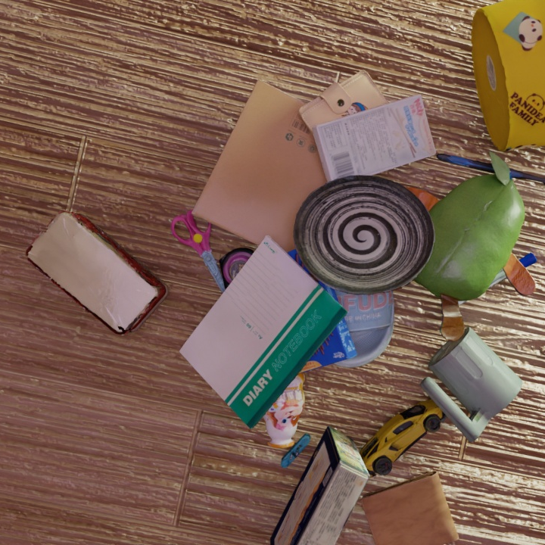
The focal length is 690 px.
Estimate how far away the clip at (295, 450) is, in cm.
95.8
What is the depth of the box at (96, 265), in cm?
91.1
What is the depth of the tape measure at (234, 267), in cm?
94.3
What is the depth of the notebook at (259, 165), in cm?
94.4
